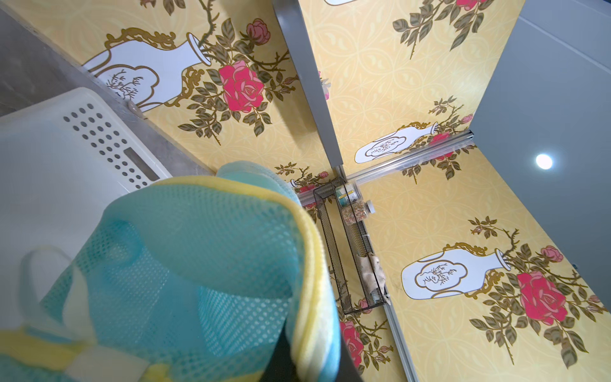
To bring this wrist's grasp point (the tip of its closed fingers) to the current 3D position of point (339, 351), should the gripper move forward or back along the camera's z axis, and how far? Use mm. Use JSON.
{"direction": "back", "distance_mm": 32}

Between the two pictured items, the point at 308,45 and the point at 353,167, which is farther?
the point at 353,167

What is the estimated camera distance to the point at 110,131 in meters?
0.351

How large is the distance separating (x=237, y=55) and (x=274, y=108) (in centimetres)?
15.6

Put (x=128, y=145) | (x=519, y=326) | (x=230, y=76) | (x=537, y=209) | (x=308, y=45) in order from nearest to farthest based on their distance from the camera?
(x=308, y=45) < (x=128, y=145) < (x=230, y=76) < (x=519, y=326) < (x=537, y=209)

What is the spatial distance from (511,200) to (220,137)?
101.8 centimetres

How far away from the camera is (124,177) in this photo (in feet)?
1.287

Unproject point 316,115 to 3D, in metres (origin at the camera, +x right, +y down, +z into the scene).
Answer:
(0.020, -0.135, 0.442)

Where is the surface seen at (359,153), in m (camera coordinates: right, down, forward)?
(0.209, -0.119, 0.852)

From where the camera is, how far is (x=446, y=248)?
0.752 m

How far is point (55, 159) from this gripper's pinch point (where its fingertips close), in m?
0.442

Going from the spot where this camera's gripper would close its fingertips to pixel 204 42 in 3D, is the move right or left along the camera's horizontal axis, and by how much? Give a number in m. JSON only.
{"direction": "left", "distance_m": 0.211}

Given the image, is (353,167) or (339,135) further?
(353,167)

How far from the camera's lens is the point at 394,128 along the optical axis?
78.2 centimetres

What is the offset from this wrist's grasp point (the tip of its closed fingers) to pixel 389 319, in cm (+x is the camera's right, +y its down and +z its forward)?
(26.4, 35.4, 59.0)

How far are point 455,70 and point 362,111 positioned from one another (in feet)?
0.954

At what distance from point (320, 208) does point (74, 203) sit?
2.494ft

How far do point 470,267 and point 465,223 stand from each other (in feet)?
0.479

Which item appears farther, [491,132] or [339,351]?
[491,132]

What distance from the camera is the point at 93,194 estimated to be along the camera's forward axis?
0.347 m

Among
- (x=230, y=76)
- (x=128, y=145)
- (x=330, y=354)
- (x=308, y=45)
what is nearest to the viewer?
(x=330, y=354)

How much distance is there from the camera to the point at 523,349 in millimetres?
588

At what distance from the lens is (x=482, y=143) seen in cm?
84.6

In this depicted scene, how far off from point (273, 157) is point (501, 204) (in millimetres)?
834

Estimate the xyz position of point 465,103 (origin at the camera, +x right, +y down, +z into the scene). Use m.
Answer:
(0.568, -0.275, 0.764)

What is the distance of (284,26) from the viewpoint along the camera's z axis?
0.989ft

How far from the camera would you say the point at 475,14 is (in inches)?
20.43
